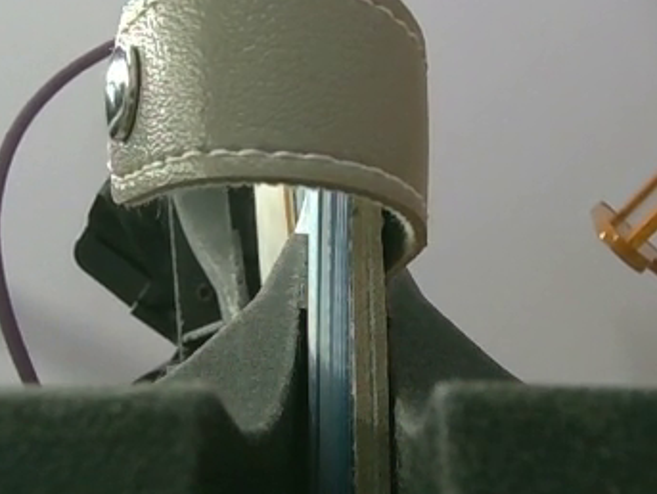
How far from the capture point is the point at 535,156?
2.138 ft

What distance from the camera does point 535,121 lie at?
0.650 meters

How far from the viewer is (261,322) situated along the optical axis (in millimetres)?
100

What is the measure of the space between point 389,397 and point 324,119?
0.035m

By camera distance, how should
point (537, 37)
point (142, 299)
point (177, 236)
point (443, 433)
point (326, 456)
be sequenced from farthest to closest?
1. point (537, 37)
2. point (142, 299)
3. point (177, 236)
4. point (326, 456)
5. point (443, 433)

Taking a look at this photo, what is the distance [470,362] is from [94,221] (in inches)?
12.11

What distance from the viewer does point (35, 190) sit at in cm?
69.0

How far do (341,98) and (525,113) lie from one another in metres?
0.587

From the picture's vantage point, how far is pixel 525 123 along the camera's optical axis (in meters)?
0.651

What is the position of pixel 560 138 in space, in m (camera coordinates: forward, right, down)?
(0.649, 0.203, -0.095)

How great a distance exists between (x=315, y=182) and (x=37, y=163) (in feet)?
2.145

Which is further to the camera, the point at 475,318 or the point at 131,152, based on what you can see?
the point at 475,318

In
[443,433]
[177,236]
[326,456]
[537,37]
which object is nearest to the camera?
[443,433]

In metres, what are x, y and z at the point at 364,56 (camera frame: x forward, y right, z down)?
(0.101, 0.005, -0.026)

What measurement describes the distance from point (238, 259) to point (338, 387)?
156mm

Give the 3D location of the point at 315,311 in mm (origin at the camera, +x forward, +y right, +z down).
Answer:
(98, -2, 8)

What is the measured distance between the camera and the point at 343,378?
0.093 m

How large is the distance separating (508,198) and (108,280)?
0.396 meters

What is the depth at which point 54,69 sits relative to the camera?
2.242 ft

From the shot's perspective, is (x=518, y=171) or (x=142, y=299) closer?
(x=142, y=299)

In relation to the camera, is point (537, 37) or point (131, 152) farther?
point (537, 37)

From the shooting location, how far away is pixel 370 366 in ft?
0.295

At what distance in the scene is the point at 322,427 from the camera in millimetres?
92
